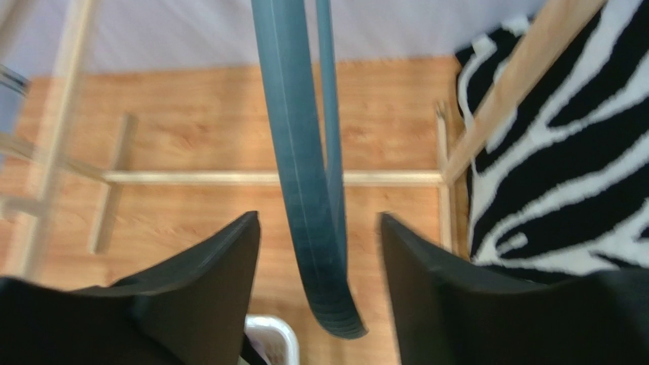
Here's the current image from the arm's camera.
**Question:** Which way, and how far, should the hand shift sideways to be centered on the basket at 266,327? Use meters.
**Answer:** 0.07 m to the left

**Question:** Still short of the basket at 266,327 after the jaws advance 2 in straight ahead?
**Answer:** nope

